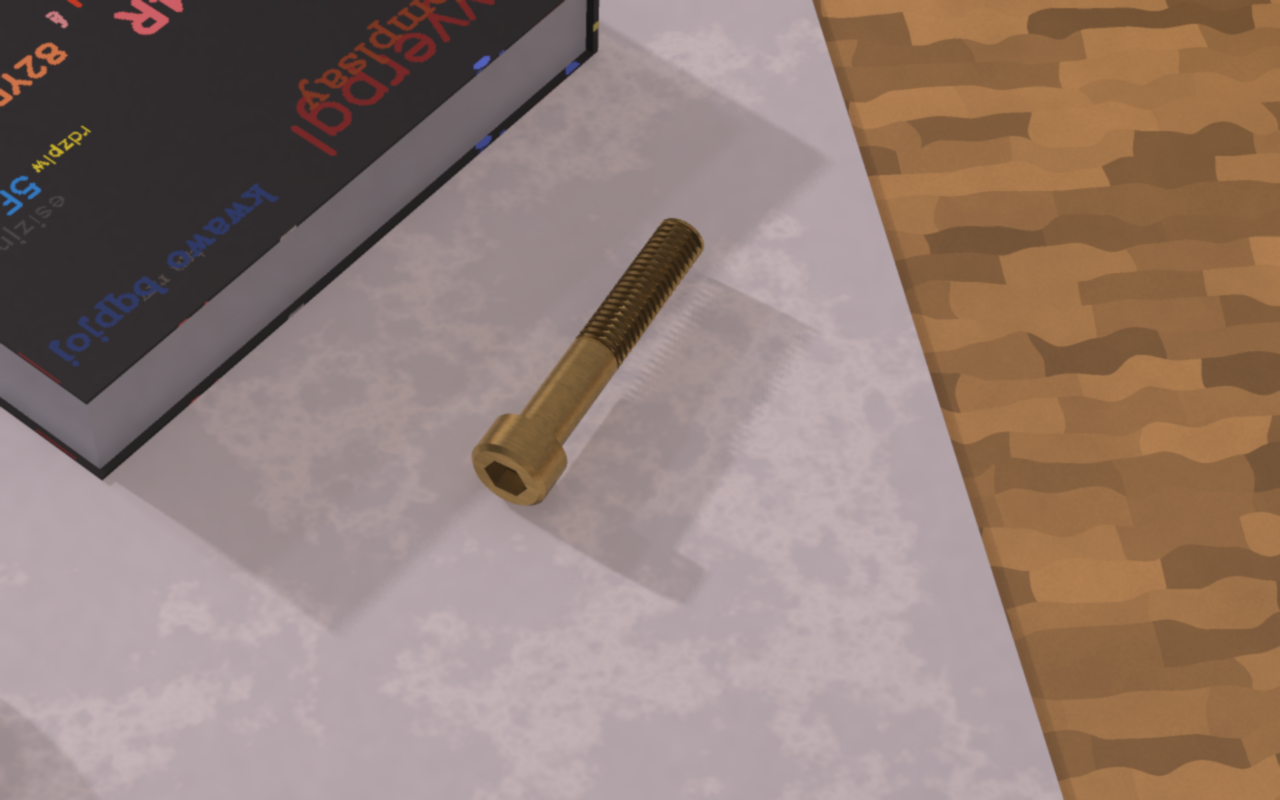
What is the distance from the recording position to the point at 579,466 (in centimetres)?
62.6

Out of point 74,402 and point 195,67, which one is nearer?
point 74,402

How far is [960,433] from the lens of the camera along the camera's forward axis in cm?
63.7

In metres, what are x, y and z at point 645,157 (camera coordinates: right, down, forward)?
(0.001, -0.058, 0.683)

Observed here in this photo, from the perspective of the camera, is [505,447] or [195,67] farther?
[195,67]

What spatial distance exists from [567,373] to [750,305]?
0.180ft

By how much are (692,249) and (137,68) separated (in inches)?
5.29

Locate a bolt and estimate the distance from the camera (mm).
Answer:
(583, 371), 624 mm

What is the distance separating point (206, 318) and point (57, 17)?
0.304 ft

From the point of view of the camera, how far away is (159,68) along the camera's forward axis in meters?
0.657

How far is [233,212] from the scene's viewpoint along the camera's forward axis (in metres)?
0.631

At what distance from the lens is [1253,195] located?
0.683 metres

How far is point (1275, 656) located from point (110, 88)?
28.8 centimetres

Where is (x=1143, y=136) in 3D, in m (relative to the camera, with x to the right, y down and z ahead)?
(0.122, -0.064, 0.694)

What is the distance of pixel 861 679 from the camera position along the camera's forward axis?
595mm

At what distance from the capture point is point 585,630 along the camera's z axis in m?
0.600

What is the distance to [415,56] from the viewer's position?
2.172 ft
